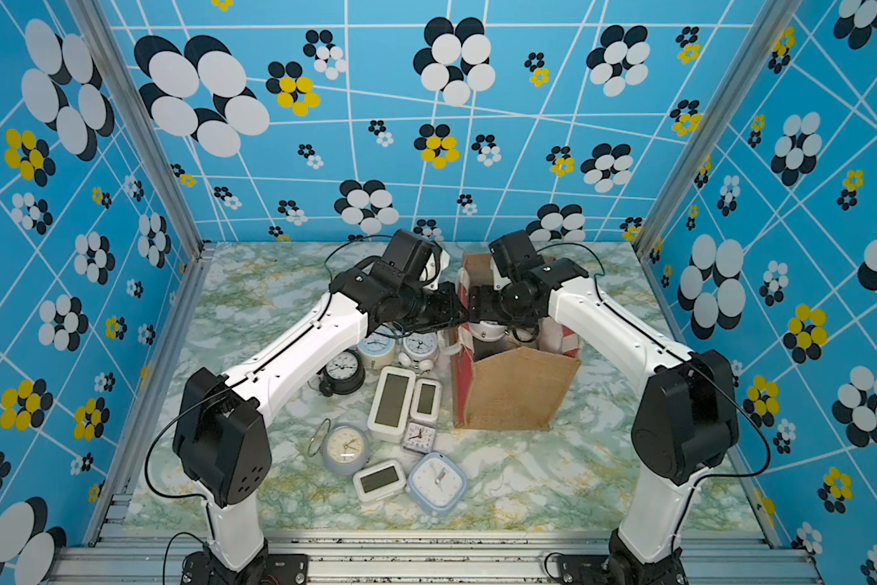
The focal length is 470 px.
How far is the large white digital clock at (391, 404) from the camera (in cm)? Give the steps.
Actual span ≈ 15.1 cm
Edge pixels: (384, 443), (398, 365)
Apparent span = √((398 − 384)² + (443 − 365)²) = 79 px
Depth = focal length × actual span ÷ apparent span = 470 × 15.1 ÷ 79 = 89.8 cm
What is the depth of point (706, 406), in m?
0.527
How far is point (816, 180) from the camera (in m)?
0.764
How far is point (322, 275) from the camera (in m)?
1.168
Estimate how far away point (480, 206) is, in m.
1.185
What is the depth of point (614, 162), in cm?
107.6
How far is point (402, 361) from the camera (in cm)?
97.6
